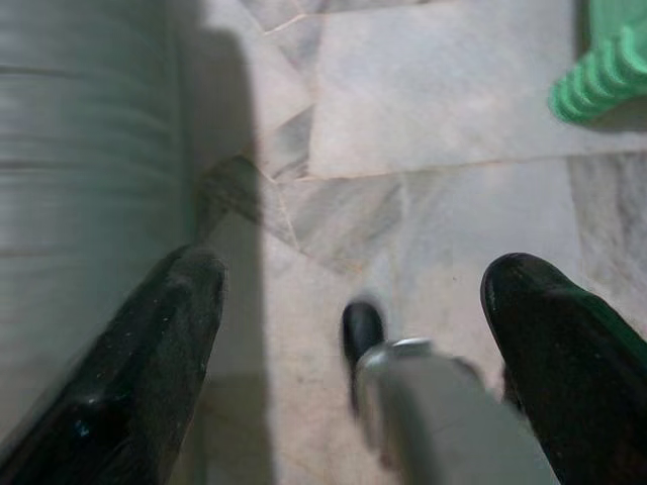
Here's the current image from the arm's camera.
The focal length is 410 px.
In this image, which is closer: point (x=18, y=334) or point (x=313, y=37)?
Point (x=18, y=334).
Point (x=145, y=289) is how far from the camera? Answer in cm.
7.6 cm.
Is it point (x=333, y=129) or point (x=48, y=326) that's farther from the camera?
Point (x=333, y=129).
Camera-to-point (x=537, y=238) range? Answer in cm.
69.4 cm.
Please determine how far apart point (x=145, y=289) and point (x=313, y=37) are. Answer in cm.
74.8 cm.
In three-dimensional space, how far apart are point (x=333, y=129) and point (x=258, y=375)? Answer in cm.
43.8 cm.
Need depth of point (x=258, y=375) from the camera. Answer in cm.
69.7 cm.
